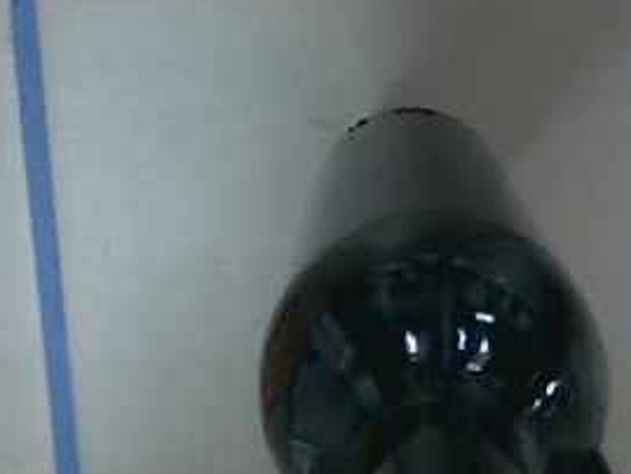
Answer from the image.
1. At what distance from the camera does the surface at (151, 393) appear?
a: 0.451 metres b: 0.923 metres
a
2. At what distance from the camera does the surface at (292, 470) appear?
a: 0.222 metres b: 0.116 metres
a
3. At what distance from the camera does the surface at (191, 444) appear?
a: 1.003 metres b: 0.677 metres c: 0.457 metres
c
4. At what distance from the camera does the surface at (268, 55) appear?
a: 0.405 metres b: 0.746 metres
a
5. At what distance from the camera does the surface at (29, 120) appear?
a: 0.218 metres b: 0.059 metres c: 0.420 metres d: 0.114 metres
c
